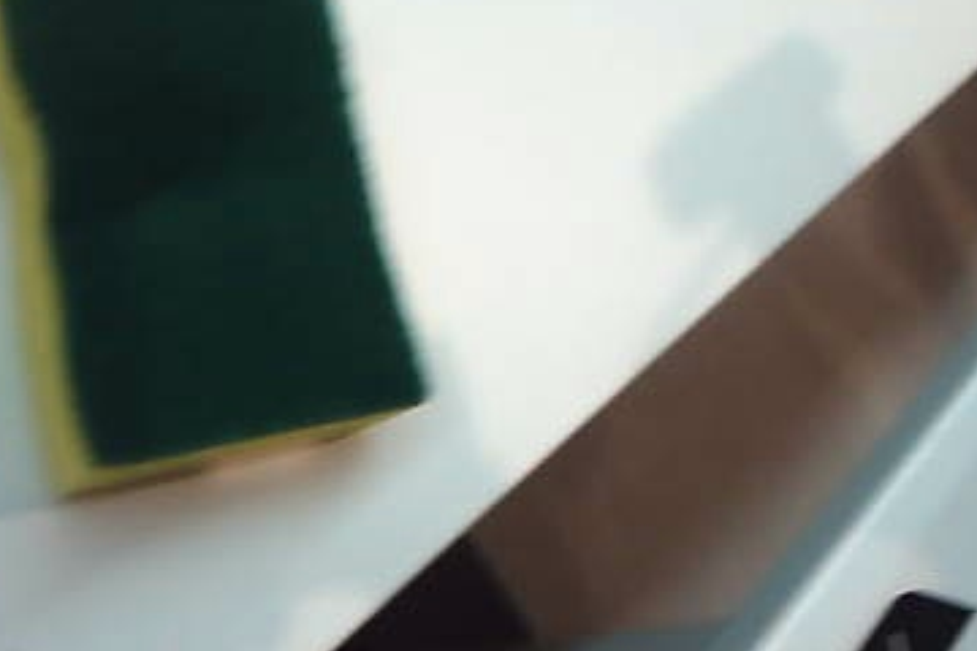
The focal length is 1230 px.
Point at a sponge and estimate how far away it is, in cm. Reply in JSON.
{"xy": [213, 310], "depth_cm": 23.6}
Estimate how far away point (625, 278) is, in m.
0.340
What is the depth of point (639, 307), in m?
0.340
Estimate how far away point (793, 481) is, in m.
1.409
